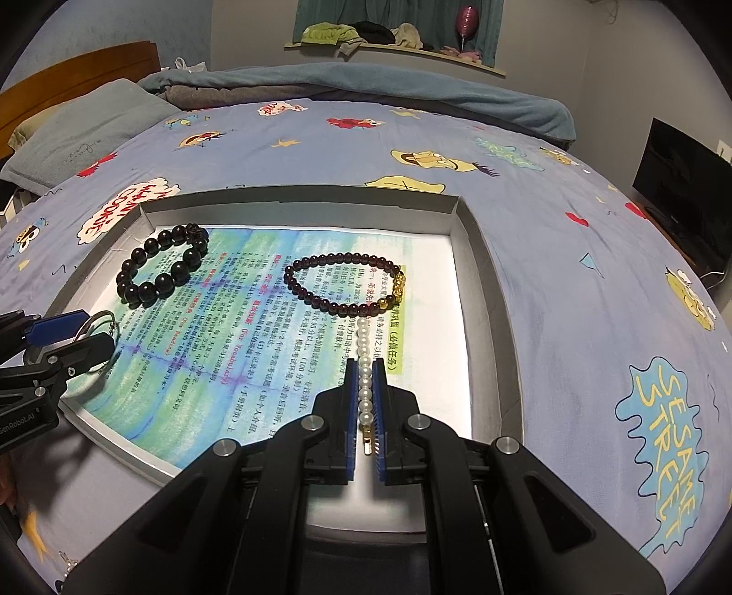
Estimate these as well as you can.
Operator: Relative to the point at <388, 221>, how far back does the point at <500, 128> sit (centimeters)?
Robot: 55.6 cm
Operator: Can you tell how far the point at <342, 201> is from the camera (centimeters)?
Robot: 19.7 cm
Operator: Compute the depth of the point at <549, 168> in camera coordinates. (Unit: centimeters)
Robot: 45.7 cm
Operator: Need depth of the point at <527, 335> from the camera. (Unit: centimeters)
Robot: 14.8 cm
